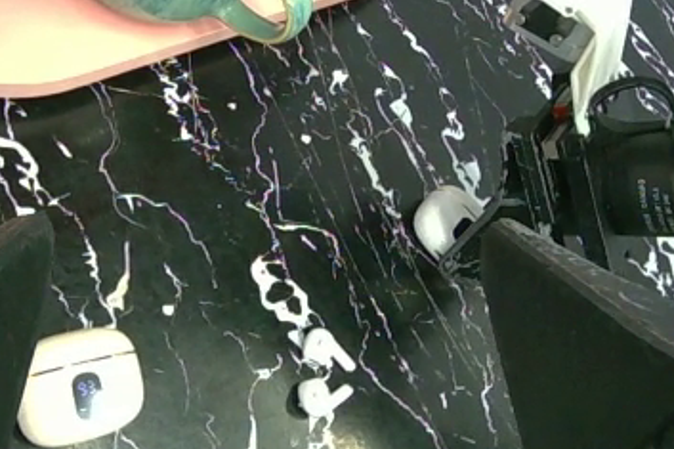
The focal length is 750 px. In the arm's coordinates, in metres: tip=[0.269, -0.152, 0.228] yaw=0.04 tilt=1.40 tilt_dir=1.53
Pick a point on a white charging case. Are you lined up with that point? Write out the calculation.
White charging case: pixel (83, 396)
Spot straight below the gripper: (64, 398)
Error right in the image: about 0.007 m
Error up in the image: about 0.002 m
Image right, in the arm's axes = (cos(yaw), sin(yaw)) = (cos(0.04), sin(0.04)) = (0.999, 0.040)
Image up, in the arm's axes = (-sin(yaw), cos(yaw)) = (-0.040, 0.999)
Move = error right * image right + error up * image up = 0.007 * (0.999, 0.040) + 0.002 * (-0.040, 0.999) = (0.007, 0.002) m
New position = tip + move = (0.269, -0.152) + (0.007, 0.002) = (0.276, -0.150) m
Length of the move = sqrt(0.007^2 + 0.002^2) = 0.007 m
Lined up (within 0.02 m)? 0.007 < 0.02, so yes
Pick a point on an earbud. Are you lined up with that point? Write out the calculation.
Earbud: pixel (315, 398)
Spot straight below the gripper: (64, 398)
Error right in the image: about 0.126 m
Error up in the image: about 0.015 m
Image right, in the arm's axes = (cos(yaw), sin(yaw)) = (cos(0.04), sin(0.04)) = (0.999, 0.040)
Image up, in the arm's axes = (-sin(yaw), cos(yaw)) = (-0.040, 0.999)
Move = error right * image right + error up * image up = 0.126 * (0.999, 0.040) + 0.015 * (-0.040, 0.999) = (0.125, 0.020) m
New position = tip + move = (0.269, -0.152) + (0.125, 0.020) = (0.394, -0.132) m
Length of the move = sqrt(0.125^2 + 0.020^2) = 0.127 m
Lined up (within 0.02 m)? 0.127 >= 0.02, so no
